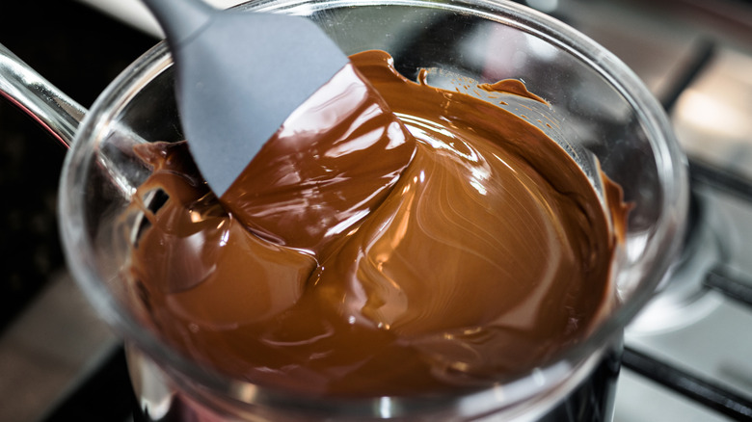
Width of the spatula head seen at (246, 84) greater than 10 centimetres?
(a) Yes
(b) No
(b)

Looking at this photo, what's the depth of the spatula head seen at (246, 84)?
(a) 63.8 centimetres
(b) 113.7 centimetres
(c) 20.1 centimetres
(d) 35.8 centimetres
(d)

